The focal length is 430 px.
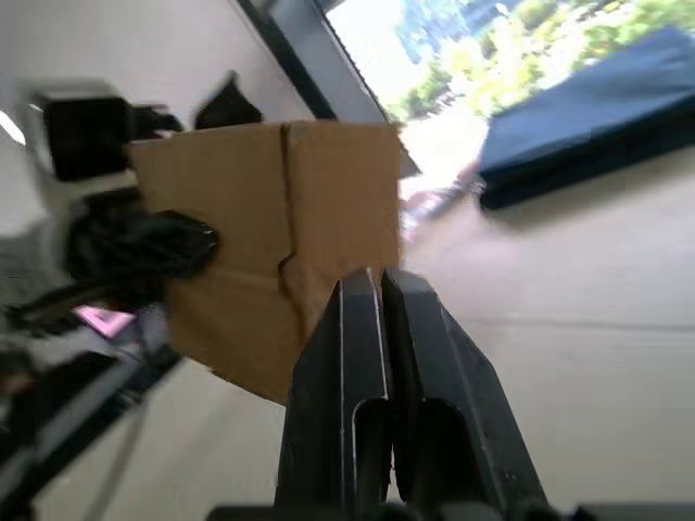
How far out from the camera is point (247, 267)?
14.4cm

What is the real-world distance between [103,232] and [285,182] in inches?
4.60

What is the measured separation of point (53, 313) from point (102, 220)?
45 mm

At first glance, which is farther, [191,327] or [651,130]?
[651,130]

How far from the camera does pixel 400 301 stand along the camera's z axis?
0.255 ft

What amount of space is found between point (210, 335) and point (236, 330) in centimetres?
2.4

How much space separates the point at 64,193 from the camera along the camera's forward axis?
200 mm

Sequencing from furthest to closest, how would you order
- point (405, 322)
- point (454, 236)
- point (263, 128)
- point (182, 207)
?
point (454, 236)
point (182, 207)
point (263, 128)
point (405, 322)

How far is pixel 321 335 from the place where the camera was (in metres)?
0.075

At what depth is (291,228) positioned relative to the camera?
124 mm

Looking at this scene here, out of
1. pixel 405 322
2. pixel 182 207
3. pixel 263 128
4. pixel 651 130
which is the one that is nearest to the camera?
pixel 405 322

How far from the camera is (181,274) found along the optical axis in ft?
0.555

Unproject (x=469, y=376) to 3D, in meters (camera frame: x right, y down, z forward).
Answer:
(0.019, 0.018, 0.066)

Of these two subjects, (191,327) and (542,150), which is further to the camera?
(542,150)

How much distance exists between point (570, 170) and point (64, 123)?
0.425 meters

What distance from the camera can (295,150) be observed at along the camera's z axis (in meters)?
0.118

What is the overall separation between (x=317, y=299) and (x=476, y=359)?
7.0 centimetres

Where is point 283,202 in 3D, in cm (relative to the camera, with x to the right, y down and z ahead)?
(-1.9, -1.6, 12.3)

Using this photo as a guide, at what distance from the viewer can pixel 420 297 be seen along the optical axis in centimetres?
7.7

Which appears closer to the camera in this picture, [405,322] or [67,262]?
[405,322]

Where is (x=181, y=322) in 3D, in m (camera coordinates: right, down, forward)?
(-0.077, 0.030, 0.196)

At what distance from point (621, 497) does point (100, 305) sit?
0.847ft

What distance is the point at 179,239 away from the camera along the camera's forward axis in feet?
0.532
